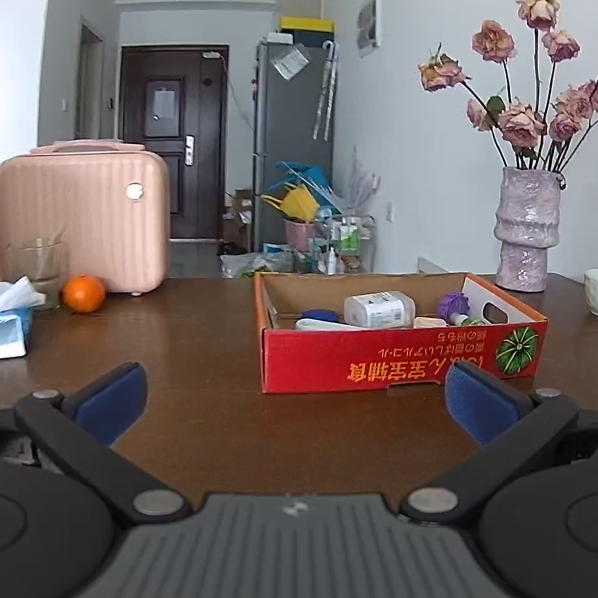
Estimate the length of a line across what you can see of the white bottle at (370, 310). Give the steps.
True size ≈ 10.2 cm
Edge pixels: (343, 312), (416, 309)
Size in the image = sqrt((416 - 343)^2 + (312 - 309)^2) = 73 px
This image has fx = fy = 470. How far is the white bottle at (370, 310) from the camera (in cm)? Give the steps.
Distance = focal length * true size / size in the image = 470 * 10.2 / 73 = 65.7 cm
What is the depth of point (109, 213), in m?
0.70
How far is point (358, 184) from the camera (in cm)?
272.5
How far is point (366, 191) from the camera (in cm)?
257.7
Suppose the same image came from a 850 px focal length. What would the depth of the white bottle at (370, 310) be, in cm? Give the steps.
Distance = focal length * true size / size in the image = 850 * 10.2 / 73 = 118.8 cm
